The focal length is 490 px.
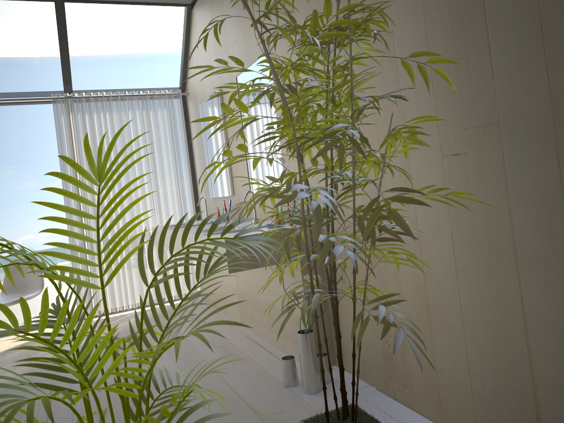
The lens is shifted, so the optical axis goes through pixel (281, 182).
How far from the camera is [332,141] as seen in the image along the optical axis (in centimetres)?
114

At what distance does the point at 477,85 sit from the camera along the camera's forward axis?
155 centimetres

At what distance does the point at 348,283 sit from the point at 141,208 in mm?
2884

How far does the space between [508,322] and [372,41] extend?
119 cm

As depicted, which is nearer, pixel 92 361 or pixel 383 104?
pixel 92 361

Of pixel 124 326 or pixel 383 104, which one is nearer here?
pixel 383 104

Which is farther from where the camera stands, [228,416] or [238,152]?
[238,152]

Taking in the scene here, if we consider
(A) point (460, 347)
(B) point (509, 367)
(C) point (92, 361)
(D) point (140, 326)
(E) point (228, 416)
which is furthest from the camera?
(E) point (228, 416)

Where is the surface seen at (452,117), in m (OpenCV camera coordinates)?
(0.58, -0.22, 1.66)

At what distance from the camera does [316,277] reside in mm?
1509

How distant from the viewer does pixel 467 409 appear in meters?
1.75

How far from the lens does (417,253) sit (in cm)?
191

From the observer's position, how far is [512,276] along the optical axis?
1.51 metres

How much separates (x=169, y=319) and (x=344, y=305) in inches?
55.9

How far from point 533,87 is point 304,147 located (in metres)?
0.71

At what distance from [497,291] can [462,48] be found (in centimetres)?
80

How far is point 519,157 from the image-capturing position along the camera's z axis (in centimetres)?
144

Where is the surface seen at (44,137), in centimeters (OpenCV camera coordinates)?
(-672, -127, 1382)

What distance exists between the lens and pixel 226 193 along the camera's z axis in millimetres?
4043

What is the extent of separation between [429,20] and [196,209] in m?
3.69

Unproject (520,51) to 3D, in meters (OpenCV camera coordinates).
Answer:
(0.68, -0.37, 1.40)

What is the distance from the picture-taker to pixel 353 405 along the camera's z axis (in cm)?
146

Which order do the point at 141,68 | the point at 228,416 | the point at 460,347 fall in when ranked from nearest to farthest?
the point at 460,347 < the point at 228,416 < the point at 141,68
